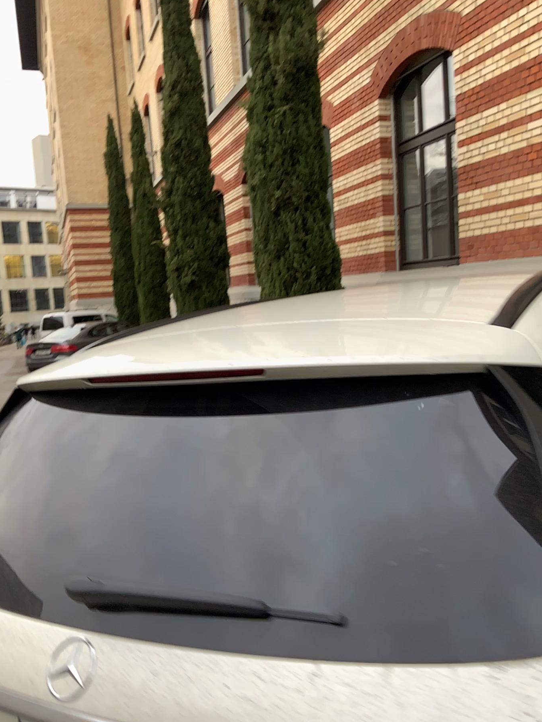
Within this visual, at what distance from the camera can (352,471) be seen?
2.89 feet

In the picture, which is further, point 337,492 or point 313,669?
point 337,492

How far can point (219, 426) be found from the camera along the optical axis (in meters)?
1.01

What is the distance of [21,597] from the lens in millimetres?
986

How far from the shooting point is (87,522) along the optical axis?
1004 mm

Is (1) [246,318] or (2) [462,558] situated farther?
(1) [246,318]

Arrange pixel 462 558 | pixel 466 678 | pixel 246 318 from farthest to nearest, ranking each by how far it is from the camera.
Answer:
pixel 246 318, pixel 462 558, pixel 466 678

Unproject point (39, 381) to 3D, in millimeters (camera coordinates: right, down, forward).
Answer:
(-453, 39, 1258)

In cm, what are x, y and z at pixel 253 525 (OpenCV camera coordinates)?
(-2, 22, 88)

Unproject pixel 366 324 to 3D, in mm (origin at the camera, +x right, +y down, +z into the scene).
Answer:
(169, -65, 1124)

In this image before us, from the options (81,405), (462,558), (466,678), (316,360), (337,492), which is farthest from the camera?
(81,405)

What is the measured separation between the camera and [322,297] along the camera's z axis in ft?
5.16

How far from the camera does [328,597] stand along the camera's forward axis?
2.59 feet

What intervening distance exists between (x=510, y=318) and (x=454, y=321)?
0.12 metres

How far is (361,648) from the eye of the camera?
0.74 meters

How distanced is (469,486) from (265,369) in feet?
1.11

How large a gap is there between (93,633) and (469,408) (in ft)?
1.99

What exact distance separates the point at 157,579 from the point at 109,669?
0.41 feet

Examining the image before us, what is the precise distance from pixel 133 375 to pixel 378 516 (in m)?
0.49

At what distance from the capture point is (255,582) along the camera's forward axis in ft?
2.71

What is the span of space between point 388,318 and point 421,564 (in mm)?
486

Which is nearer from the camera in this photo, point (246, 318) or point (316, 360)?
point (316, 360)

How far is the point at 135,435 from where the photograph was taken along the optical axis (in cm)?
108
